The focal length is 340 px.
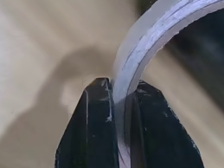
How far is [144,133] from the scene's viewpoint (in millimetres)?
93

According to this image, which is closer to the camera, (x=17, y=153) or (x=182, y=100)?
(x=17, y=153)

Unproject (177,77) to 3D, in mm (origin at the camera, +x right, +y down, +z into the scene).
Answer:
(39, -4, 209)

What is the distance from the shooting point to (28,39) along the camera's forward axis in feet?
0.521

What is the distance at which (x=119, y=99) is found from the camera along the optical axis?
11.5 cm

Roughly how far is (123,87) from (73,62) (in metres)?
0.063

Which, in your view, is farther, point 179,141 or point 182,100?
point 182,100

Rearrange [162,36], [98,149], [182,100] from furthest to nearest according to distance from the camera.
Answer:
[182,100] → [162,36] → [98,149]

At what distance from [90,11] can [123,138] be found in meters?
0.084

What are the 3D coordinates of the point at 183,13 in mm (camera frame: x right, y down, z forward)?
(21, -21, 103)

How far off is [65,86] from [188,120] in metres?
0.084

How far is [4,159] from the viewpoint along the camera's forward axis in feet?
0.481

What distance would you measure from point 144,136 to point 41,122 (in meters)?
0.078

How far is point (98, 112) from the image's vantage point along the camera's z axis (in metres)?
0.101

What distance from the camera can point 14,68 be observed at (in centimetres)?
15.3

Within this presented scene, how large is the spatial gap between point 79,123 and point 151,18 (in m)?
0.041

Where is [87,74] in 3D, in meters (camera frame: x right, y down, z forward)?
(-0.012, -0.005, 0.174)

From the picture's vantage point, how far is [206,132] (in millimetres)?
218

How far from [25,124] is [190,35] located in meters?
0.101

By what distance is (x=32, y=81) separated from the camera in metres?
0.157

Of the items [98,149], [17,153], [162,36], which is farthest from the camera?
[17,153]

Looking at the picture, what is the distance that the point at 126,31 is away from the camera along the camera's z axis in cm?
19.1

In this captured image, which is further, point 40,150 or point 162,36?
point 40,150
